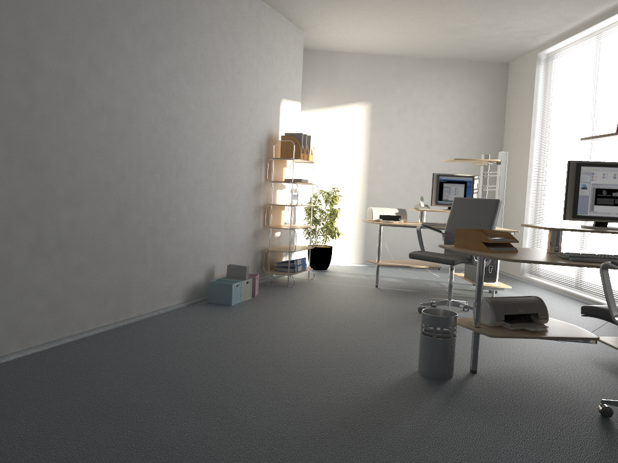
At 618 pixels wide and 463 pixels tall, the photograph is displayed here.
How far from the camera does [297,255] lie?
7620 millimetres

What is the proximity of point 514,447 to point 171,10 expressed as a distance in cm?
382

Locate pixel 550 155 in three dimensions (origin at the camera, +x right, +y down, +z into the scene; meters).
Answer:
(2.96, -0.93, 6.57)

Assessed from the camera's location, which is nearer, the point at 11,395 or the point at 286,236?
the point at 11,395

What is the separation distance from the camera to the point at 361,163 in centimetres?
759

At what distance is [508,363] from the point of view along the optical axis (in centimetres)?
342

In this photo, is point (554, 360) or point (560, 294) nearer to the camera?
point (554, 360)

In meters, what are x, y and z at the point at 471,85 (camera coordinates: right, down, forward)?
(2.32, -2.08, 7.62)

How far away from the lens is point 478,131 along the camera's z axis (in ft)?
25.2

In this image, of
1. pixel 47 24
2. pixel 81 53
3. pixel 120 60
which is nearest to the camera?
pixel 47 24

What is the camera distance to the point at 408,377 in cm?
307

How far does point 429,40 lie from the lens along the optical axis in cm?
669

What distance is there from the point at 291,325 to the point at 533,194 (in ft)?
14.3

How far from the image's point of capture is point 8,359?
3047 mm

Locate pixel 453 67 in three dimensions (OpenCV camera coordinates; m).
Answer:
(2.05, -2.32, 7.59)

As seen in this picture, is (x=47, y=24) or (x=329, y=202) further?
(x=329, y=202)

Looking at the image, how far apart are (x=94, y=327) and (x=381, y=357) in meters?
1.96

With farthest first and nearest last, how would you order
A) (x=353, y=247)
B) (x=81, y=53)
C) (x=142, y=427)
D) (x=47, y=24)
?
(x=353, y=247) > (x=81, y=53) > (x=47, y=24) > (x=142, y=427)

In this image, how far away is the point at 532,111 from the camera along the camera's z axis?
6.92 metres

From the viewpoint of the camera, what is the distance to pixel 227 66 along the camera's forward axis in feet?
16.5

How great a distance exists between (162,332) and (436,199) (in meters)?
3.55

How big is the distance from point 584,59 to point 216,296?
4.78 meters

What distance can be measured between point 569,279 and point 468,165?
2.25 metres
